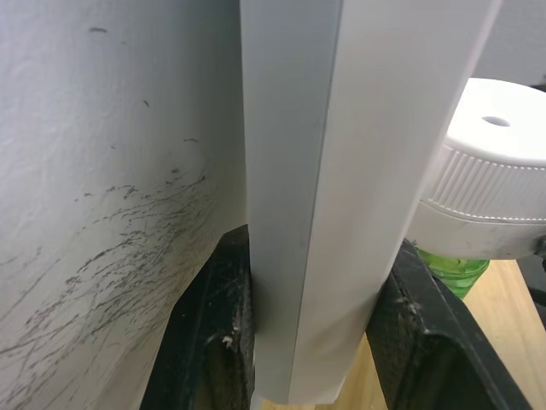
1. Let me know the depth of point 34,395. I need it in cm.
6.8
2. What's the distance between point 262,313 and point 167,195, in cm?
3.7
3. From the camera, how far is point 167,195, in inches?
3.3
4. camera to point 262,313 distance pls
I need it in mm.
75
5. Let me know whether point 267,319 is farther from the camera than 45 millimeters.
yes
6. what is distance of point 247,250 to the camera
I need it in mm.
73
